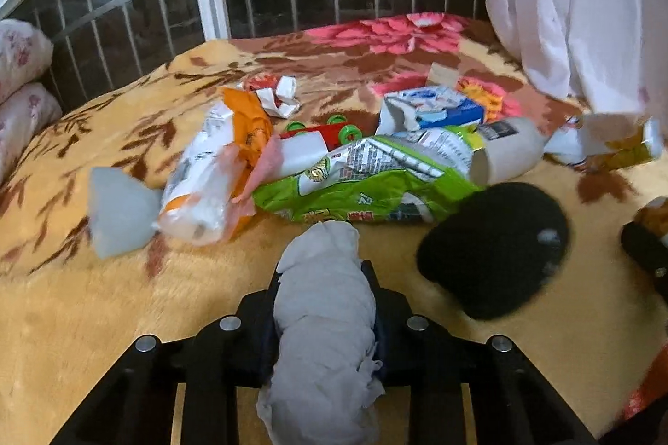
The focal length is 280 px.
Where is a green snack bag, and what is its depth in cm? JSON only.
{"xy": [414, 175], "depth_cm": 14.0}
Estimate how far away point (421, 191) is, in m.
0.14
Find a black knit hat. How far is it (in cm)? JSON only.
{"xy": [493, 254], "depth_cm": 8.0}
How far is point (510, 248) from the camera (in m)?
0.08
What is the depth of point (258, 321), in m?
0.07
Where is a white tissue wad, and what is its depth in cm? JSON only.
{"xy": [314, 407], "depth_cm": 5.0}
